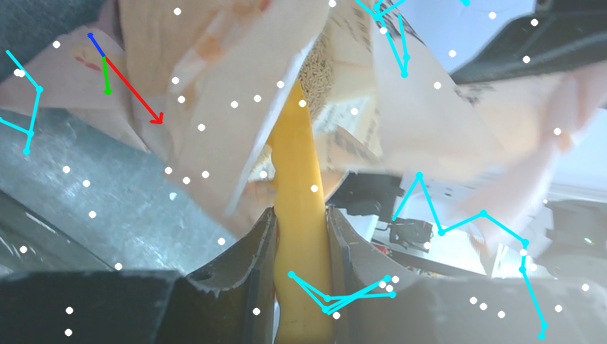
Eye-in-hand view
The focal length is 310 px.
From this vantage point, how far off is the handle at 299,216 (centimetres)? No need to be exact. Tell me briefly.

Somewhere near 12 centimetres.

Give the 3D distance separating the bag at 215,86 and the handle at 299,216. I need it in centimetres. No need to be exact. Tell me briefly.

Roughly 6 centimetres in a straight line.

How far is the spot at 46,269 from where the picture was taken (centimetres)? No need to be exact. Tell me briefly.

The spot at 46,269 sits about 19 centimetres away.

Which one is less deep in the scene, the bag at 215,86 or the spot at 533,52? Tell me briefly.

It's the bag at 215,86.

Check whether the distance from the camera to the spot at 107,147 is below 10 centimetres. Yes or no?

no

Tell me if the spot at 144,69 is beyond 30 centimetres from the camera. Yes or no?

no

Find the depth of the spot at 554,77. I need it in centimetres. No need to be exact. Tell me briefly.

I'd estimate 17 centimetres.

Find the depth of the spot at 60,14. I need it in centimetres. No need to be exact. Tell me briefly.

Maybe 18 centimetres.

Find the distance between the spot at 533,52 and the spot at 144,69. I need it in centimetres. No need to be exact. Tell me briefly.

Roughly 23 centimetres.

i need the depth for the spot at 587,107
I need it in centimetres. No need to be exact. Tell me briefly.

I'd say 12 centimetres.

